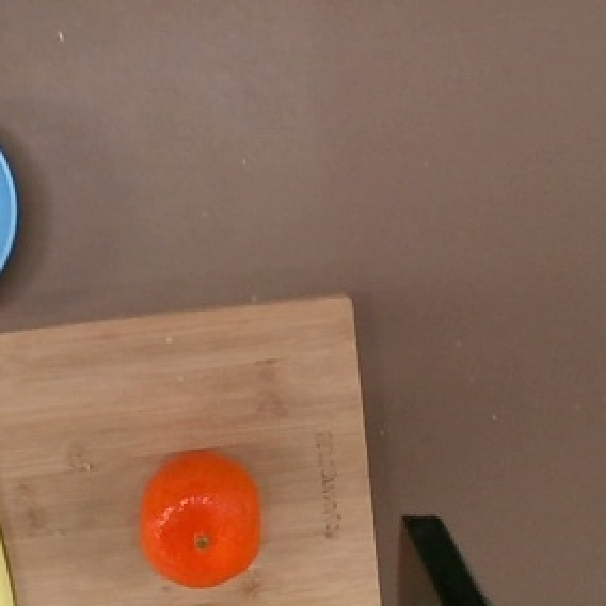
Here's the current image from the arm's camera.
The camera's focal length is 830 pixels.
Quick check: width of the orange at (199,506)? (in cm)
6.8 centimetres.
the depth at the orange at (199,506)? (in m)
0.461 metres.
